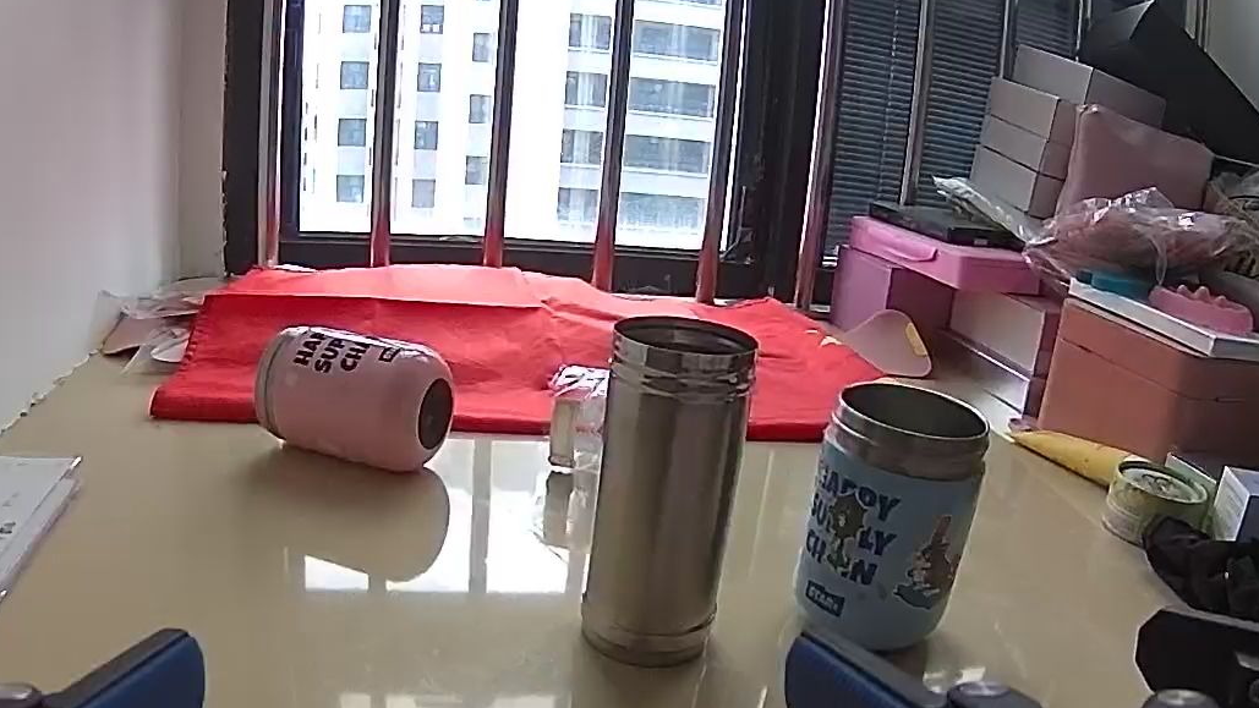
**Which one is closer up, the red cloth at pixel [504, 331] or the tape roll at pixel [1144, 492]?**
tape roll

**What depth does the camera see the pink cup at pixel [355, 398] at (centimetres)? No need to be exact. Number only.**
56

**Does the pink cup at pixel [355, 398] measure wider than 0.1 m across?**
No.

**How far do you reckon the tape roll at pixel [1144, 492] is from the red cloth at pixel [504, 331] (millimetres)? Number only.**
543

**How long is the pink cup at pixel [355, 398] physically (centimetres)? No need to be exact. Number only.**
13

